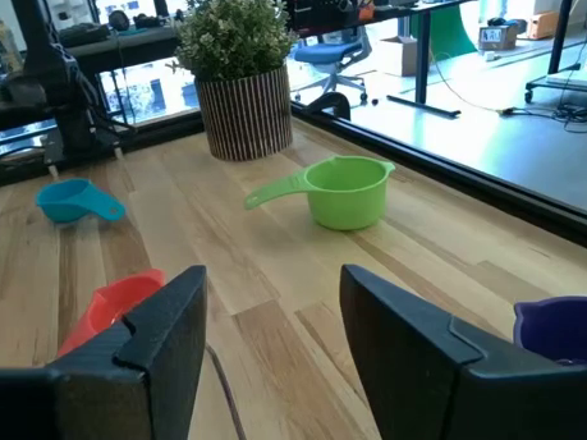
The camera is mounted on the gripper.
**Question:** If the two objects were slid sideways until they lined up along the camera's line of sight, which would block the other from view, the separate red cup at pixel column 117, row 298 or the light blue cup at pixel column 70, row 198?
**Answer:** the separate red cup

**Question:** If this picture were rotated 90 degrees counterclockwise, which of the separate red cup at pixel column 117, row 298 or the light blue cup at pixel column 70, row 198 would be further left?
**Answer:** the light blue cup

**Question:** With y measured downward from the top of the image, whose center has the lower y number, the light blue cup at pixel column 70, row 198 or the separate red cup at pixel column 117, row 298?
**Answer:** the light blue cup

